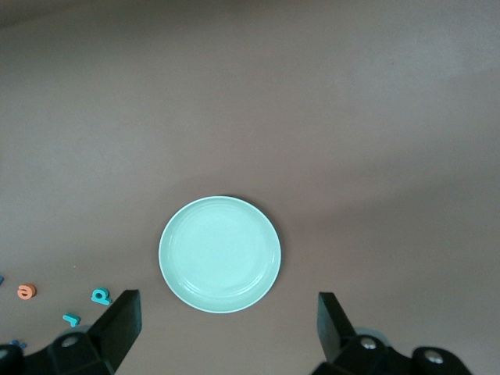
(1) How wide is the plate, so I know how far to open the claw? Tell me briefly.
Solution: Somewhere near 19.9 centimetres.
